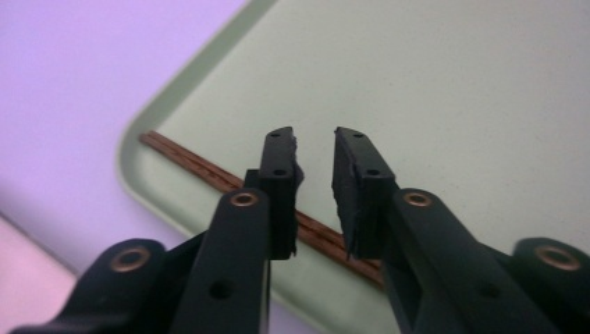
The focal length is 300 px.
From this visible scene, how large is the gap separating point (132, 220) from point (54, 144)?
7.8 centimetres

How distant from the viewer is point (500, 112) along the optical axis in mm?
161

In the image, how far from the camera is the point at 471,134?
156 millimetres

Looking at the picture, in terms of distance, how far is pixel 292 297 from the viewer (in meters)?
0.128

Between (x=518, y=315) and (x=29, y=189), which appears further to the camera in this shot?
(x=29, y=189)

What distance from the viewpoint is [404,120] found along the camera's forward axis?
163 millimetres

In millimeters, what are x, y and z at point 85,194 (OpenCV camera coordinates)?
(-112, 14, 160)

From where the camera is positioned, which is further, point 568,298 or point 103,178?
point 103,178

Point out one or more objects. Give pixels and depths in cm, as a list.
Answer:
- tray (452,105): 16.6 cm
- chopsticks (188,162): 15.6 cm

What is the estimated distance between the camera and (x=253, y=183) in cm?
8.8

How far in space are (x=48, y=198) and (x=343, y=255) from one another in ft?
0.519

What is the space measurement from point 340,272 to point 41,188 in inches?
6.53

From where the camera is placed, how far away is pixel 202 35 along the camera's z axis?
8.30 inches

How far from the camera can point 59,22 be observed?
232 mm

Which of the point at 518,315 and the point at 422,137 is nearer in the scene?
the point at 518,315

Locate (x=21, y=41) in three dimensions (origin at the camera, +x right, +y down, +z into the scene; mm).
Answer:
(-205, -95, 225)

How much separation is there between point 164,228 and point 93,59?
145mm

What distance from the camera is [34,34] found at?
22.8 cm
